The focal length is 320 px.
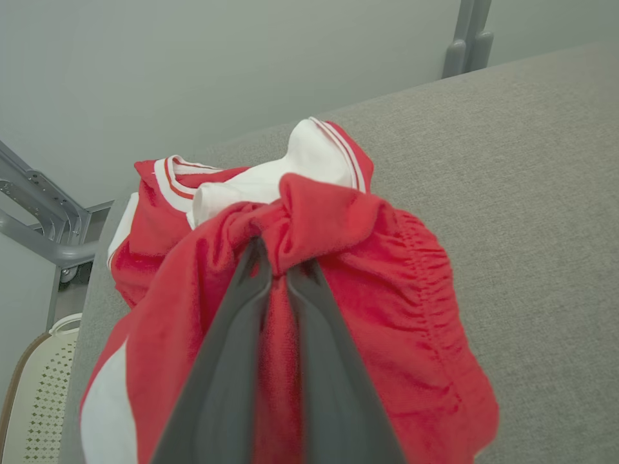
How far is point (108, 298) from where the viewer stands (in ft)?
0.948

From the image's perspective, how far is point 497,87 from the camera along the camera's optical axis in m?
0.377

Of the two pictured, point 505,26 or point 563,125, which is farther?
point 505,26

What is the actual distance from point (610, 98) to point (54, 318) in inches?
38.66

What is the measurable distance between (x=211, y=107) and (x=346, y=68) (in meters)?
0.288

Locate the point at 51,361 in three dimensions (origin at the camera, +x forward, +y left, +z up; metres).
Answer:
(0.499, 0.452, -0.231)

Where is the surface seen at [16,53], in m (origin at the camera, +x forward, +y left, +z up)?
(0.447, 0.490, 0.302)

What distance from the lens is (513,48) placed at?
0.723m

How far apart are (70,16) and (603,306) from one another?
0.725m

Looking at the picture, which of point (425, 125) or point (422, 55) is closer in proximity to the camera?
point (425, 125)

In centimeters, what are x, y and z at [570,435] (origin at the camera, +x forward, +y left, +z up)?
(19.7, -15.1, -11.9)

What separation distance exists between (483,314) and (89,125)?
721mm

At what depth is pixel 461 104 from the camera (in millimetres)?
366

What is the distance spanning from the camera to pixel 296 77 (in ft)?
2.069

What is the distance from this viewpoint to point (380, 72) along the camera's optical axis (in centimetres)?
67.5

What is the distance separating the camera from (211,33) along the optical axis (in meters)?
0.522

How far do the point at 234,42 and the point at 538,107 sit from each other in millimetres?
471

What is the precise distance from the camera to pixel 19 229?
556mm

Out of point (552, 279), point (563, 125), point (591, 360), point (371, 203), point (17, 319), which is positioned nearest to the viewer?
point (371, 203)

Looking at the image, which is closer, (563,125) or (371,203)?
(371,203)

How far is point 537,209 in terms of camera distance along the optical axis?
0.273 meters

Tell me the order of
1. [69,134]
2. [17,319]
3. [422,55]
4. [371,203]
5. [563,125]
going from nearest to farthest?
[371,203] < [563,125] < [17,319] < [69,134] < [422,55]

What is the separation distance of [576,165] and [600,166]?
1.8 centimetres
